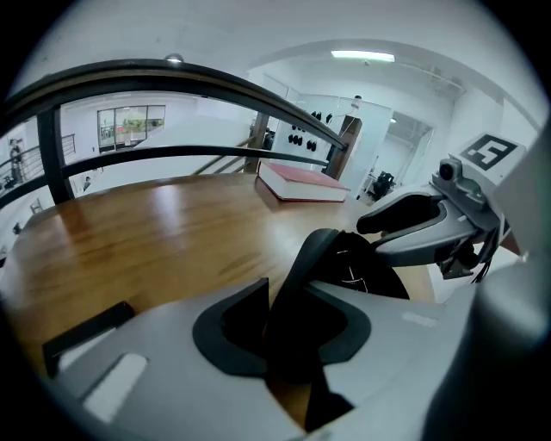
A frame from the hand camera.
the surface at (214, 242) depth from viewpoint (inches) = 6.0
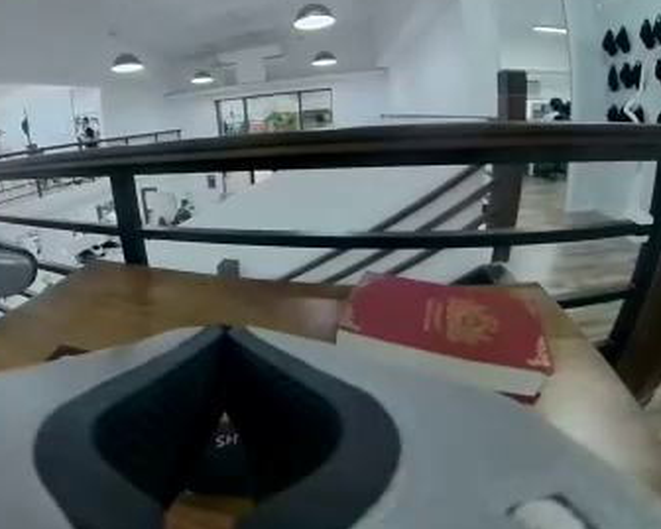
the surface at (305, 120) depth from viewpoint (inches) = 216.3
